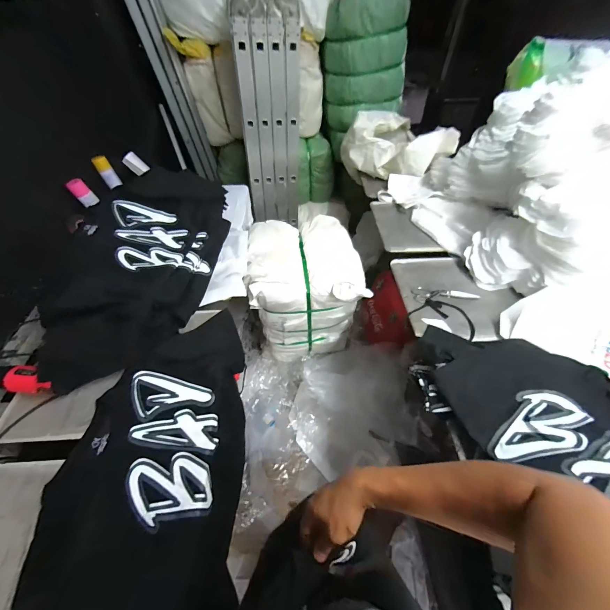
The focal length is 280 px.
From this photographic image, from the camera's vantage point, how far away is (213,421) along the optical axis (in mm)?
746

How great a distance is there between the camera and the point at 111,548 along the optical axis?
559mm

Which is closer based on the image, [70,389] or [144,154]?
[70,389]

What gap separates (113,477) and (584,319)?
1.287m

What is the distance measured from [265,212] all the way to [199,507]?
60.58 inches

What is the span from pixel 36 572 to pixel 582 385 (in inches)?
48.61

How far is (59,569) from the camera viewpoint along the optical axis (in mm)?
540

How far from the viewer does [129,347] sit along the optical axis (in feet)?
2.738

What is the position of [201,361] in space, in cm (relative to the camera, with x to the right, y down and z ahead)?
(-30.9, 17.1, 83.7)

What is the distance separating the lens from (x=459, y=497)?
0.319 m

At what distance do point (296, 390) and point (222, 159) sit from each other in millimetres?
1652

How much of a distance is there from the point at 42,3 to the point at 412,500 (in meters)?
1.935

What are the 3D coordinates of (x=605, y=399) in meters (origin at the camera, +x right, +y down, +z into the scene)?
(0.694, 0.218, 0.643)

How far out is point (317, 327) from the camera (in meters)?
1.396

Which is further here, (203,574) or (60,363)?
(60,363)

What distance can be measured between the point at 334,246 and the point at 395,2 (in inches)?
48.69

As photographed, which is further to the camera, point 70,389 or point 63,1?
point 63,1

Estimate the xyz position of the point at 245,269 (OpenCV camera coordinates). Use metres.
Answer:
(-0.247, -0.148, 1.154)

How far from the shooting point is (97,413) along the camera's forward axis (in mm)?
747

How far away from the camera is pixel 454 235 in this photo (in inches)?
46.77

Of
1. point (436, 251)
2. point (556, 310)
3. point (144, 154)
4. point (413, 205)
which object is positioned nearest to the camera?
point (556, 310)

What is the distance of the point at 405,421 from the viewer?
1.372 m

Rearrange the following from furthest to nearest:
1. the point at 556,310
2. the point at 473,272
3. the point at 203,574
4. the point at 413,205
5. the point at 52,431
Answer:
the point at 413,205, the point at 473,272, the point at 556,310, the point at 52,431, the point at 203,574
